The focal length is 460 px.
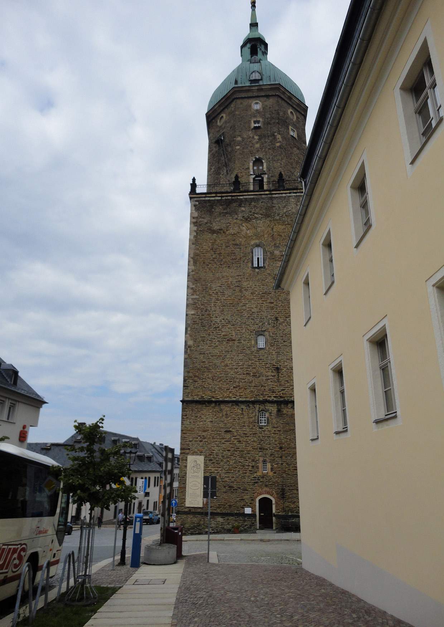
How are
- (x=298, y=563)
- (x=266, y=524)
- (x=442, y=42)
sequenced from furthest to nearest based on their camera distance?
1. (x=266, y=524)
2. (x=298, y=563)
3. (x=442, y=42)

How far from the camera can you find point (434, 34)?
4.78 meters

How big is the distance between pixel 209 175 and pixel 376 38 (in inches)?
1040

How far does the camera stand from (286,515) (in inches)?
883

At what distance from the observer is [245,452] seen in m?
23.3

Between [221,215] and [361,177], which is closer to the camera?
[361,177]

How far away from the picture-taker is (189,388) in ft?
80.5

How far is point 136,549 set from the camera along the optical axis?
12.7 meters

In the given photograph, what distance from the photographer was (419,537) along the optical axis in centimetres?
505

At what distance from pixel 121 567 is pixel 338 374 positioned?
28.0 feet

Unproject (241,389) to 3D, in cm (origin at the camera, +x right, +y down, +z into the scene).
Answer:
(101, 401, 2441)

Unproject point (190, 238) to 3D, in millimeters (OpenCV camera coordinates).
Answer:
(-1871, -4480, 27766)

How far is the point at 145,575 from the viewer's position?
11.2m

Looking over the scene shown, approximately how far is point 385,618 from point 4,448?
6.50 meters

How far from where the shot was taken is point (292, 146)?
31.0m

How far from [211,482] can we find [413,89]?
11.7 meters

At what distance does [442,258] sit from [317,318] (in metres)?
5.43

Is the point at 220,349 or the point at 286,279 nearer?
the point at 286,279

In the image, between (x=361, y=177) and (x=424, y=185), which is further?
(x=361, y=177)

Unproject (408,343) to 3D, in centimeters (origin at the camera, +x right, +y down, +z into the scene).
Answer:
(215, 35, 537)

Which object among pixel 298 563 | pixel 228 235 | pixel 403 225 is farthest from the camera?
pixel 228 235

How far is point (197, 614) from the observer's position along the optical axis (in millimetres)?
6777

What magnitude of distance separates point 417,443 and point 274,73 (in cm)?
3368
